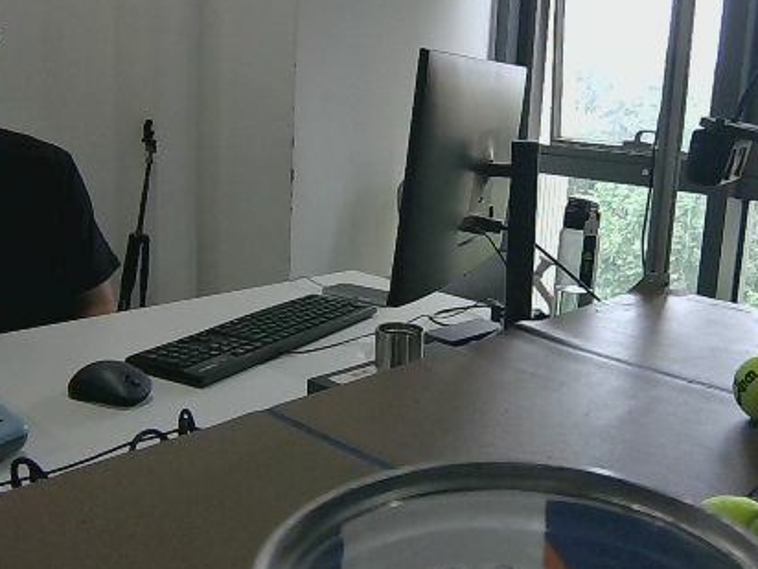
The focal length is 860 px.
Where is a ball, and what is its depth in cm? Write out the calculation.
Pixel: (753, 382)
Endpoints: (753, 358), (753, 420)
Size in the image = 420 − 358 = 62 px
Real size ≈ 6.1 cm
Depth = focal length × real size / size in the image = 860 × 6.1 / 62 = 84.6 cm
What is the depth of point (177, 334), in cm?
135.5
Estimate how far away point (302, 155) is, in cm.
247.4
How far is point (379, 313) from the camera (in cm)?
153.2
